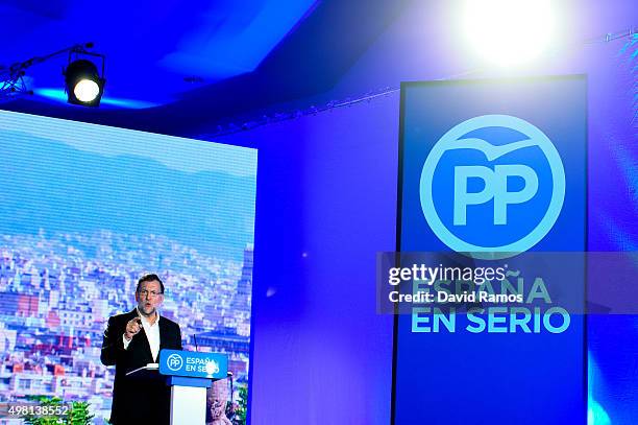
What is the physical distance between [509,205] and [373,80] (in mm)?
1466

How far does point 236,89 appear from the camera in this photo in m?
7.75

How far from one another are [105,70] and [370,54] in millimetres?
2055

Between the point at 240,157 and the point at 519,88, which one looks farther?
the point at 240,157

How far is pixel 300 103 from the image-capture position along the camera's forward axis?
7688 millimetres

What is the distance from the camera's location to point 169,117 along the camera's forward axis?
8336 millimetres

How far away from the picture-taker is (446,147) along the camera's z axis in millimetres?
6414

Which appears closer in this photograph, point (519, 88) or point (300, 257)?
point (519, 88)

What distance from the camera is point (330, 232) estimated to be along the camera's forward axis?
282 inches

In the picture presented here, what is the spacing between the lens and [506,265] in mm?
6141

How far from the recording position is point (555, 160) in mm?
6055

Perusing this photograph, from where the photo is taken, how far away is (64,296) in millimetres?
7070

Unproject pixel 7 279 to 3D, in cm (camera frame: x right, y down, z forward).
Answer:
(-221, 47, 695)

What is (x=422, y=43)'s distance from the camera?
21.9 feet

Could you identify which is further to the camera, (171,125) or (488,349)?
(171,125)

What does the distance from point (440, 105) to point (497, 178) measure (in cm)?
64

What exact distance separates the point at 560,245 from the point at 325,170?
201 centimetres

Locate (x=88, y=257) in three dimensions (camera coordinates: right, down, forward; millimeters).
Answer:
(-1692, 328, 7176)

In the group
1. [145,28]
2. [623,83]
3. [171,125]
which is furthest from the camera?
[171,125]

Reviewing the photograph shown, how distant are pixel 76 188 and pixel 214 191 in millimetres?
1033

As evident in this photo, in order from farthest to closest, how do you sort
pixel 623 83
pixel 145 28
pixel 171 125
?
pixel 171 125 → pixel 145 28 → pixel 623 83

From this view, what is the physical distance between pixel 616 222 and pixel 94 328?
3.73 metres

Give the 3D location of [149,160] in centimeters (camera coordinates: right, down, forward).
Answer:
(-128, -39, 741)
